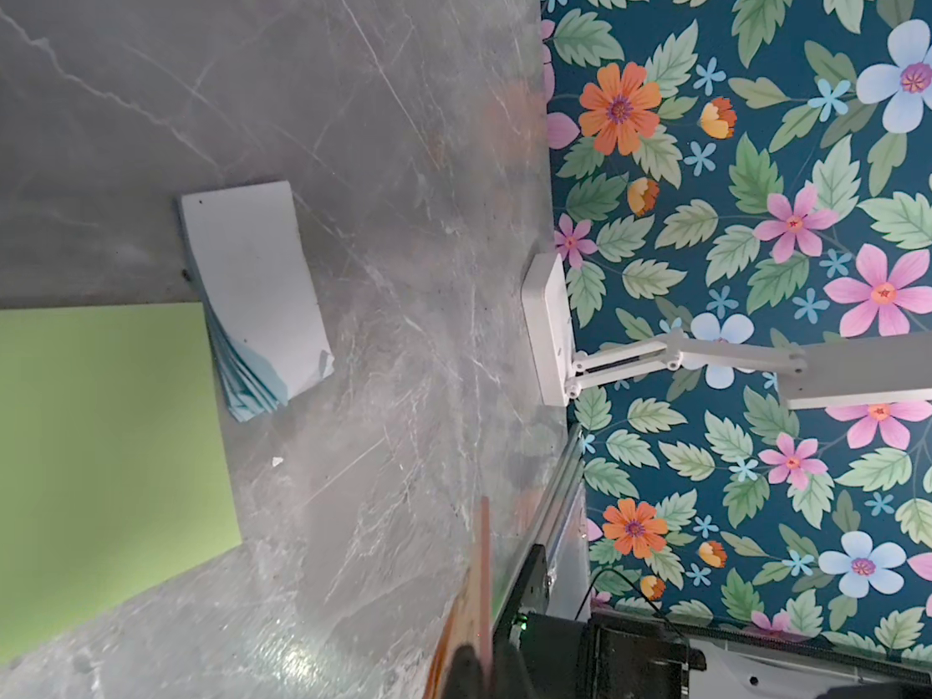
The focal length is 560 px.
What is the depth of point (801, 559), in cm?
72.0
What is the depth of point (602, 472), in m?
0.780
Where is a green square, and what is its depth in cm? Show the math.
Pixel: (63, 404)
Edge pixels: (51, 308), (94, 616)
Size in pixels = √((94 − 51)² + (616 − 308)²) = 311 px
Real size ≈ 8.0 cm
Depth = focal length × real size ÷ size in pixels = 560 × 8.0 ÷ 311 = 14.4 cm
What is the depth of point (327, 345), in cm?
24.2
